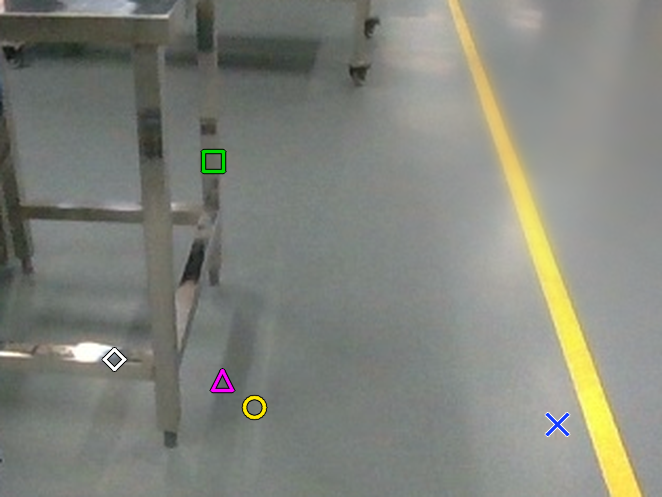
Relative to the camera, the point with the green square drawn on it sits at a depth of 1.85 m.
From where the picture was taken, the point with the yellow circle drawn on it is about 1.59 m away.
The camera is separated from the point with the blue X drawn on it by 1.61 m.
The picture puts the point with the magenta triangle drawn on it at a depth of 1.66 m.
